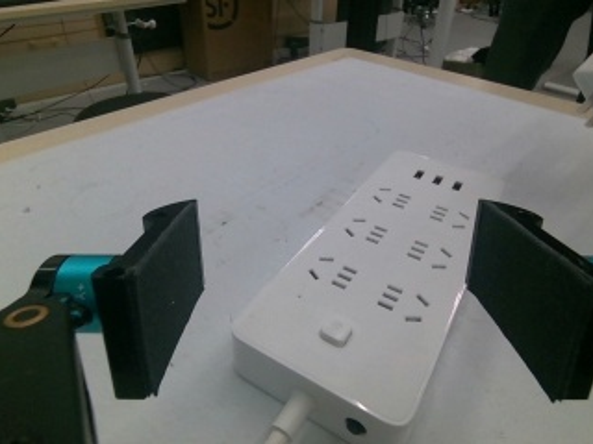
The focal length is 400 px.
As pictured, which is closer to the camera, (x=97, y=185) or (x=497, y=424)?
(x=497, y=424)

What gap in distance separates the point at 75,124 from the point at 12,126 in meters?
1.87

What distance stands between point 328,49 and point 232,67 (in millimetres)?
698

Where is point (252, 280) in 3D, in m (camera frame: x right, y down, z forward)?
(-0.027, 0.036, 0.248)

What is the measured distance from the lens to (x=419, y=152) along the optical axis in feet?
1.28

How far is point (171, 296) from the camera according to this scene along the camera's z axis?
0.284ft

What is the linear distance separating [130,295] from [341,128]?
15.10 inches

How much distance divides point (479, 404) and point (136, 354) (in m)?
0.17

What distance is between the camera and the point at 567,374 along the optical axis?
0.237 feet

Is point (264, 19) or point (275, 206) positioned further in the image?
point (264, 19)

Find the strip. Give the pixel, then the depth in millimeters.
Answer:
[388,269], 216 millimeters

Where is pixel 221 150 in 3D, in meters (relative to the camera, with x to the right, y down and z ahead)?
(-0.071, -0.068, 0.383)

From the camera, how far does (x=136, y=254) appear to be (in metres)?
0.08

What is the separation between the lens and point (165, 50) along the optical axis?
99.81 inches

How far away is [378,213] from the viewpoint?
25.5 cm

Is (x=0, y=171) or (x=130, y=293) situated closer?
(x=130, y=293)

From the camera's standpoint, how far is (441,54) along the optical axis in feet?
7.11

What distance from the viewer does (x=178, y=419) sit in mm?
179
